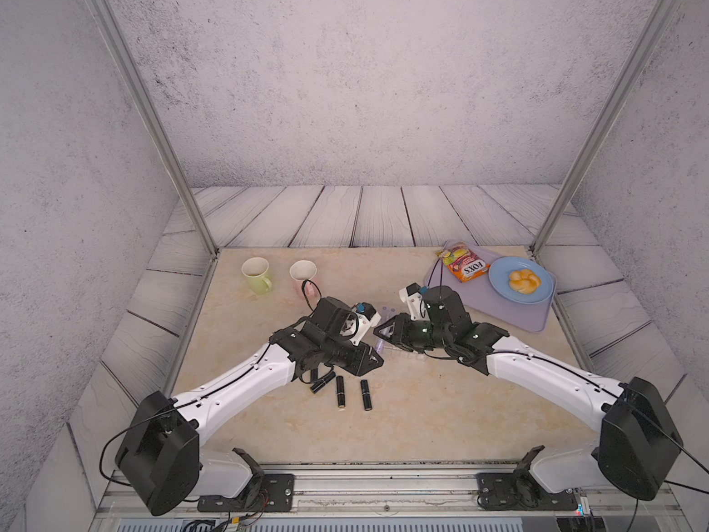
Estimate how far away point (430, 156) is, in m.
1.00
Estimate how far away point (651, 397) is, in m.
0.44
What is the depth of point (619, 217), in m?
0.89
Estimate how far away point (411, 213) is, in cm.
115.7
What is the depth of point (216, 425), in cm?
46.1
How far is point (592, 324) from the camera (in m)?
0.99
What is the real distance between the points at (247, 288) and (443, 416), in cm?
69.3
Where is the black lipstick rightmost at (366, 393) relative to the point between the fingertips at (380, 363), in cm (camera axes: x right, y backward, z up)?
-2.9, -10.1, -10.2
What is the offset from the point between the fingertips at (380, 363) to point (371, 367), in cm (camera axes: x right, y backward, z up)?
-2.1, 3.8, 0.1
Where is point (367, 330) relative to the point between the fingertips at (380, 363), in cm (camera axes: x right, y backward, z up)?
-3.1, 5.4, 8.5
